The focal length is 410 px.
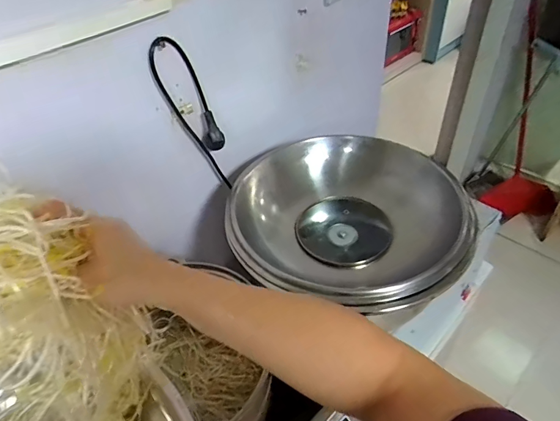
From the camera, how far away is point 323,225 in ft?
2.402

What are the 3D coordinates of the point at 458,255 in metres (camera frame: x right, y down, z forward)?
(0.258, 0.065, 0.592)

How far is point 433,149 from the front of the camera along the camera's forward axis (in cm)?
244.7

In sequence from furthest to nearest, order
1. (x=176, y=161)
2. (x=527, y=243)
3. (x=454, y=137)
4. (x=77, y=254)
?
(x=454, y=137) → (x=527, y=243) → (x=176, y=161) → (x=77, y=254)

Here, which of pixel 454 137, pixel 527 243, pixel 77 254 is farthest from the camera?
pixel 454 137

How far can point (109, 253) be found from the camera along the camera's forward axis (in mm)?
338

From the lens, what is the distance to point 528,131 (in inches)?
78.36

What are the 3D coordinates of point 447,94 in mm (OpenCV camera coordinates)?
(928, -643, 2276)

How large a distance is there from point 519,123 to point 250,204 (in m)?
1.759

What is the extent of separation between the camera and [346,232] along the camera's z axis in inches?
28.12

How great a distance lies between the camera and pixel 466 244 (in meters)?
0.587

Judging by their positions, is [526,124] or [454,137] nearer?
[526,124]

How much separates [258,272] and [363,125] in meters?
0.767

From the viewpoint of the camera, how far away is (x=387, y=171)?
2.266 ft

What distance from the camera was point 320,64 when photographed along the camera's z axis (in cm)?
109.5

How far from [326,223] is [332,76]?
570 millimetres

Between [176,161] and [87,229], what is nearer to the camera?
[87,229]

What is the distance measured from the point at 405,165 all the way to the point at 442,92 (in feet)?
6.124

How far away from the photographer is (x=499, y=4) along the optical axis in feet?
5.803

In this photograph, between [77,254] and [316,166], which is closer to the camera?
[77,254]

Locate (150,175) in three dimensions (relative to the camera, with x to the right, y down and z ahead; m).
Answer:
(-0.221, -0.060, 0.698)

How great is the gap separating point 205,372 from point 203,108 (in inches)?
16.31

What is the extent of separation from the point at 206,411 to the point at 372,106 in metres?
0.883
